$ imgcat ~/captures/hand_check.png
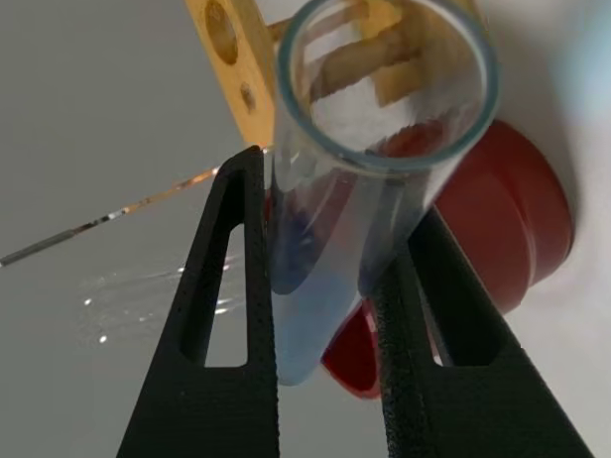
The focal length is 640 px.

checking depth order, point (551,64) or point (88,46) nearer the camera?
Point (551,64)
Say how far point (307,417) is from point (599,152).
29.6 cm
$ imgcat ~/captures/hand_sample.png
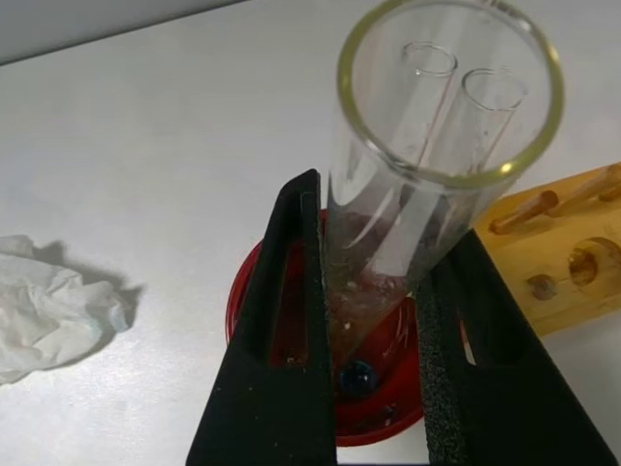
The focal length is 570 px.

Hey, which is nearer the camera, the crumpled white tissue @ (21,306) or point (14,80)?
The crumpled white tissue @ (21,306)
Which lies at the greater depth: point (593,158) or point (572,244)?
Point (593,158)
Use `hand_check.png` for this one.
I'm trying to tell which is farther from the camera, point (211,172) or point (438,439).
Point (211,172)
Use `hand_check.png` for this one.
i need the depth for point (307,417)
44.8 cm
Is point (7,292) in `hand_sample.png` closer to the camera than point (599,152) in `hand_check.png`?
Nope
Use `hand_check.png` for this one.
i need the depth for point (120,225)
39.7 cm
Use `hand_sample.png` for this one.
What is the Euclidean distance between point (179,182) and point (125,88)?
6.6 cm
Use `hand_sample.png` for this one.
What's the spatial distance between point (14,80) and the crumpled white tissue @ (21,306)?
13.6 cm
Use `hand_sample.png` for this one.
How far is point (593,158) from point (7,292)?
30.8 cm
